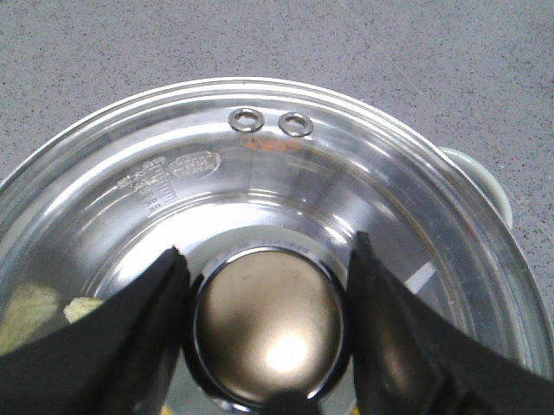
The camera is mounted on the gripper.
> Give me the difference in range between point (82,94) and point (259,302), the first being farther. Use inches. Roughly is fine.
11
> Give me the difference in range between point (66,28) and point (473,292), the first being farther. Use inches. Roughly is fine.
9
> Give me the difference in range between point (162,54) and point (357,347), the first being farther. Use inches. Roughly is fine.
12
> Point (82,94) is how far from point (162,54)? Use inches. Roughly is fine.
3
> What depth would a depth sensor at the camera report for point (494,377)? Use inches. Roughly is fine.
3
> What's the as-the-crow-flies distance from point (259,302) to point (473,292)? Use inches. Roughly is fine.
5
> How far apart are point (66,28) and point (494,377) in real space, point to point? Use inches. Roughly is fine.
19
